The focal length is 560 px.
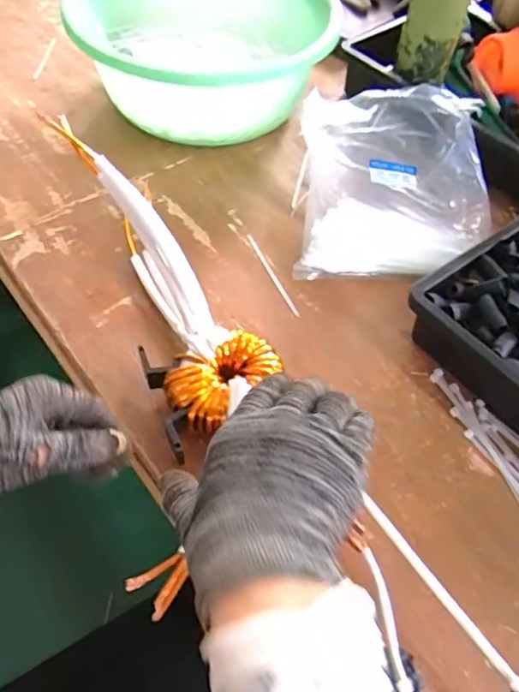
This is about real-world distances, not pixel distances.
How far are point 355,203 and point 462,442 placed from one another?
271 millimetres

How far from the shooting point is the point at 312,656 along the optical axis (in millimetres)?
205

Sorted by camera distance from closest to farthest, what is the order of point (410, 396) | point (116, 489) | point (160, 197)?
point (410, 396) → point (160, 197) → point (116, 489)

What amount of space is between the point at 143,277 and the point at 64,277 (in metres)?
0.079

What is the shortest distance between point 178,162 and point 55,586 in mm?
862

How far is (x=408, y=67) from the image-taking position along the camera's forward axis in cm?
69.4

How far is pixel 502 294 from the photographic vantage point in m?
0.477

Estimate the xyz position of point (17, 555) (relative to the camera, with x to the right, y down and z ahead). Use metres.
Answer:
(-0.482, 0.418, 1.108)

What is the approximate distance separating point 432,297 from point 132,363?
269 millimetres

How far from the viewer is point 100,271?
21.65 inches

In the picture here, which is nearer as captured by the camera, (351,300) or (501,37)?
(351,300)

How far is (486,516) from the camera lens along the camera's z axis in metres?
0.431

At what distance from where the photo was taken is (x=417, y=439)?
1.522 feet

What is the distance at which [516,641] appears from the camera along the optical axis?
0.380m

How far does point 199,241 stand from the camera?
58.6 centimetres

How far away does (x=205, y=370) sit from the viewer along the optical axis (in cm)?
43.7

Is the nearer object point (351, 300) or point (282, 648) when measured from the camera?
point (282, 648)

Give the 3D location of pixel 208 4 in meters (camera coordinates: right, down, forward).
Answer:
(-0.065, -0.434, 0.707)

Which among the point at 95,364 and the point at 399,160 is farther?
the point at 399,160

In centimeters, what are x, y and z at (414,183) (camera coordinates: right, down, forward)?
(16.6, -17.4, 59.7)

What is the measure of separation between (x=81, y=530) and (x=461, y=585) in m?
0.909

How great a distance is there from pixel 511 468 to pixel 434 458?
63 mm

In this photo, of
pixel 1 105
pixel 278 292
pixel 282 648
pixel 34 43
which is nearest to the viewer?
pixel 282 648
